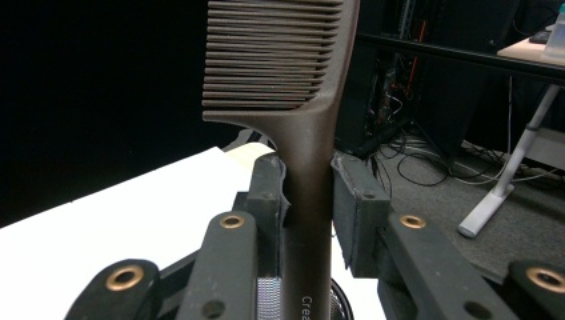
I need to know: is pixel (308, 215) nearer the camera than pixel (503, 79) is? Yes.
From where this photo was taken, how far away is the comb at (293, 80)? 9.7 cm.
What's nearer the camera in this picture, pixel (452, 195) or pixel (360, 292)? Pixel (360, 292).
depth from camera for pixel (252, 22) 9.3 cm.
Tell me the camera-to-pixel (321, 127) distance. 9.6 cm.
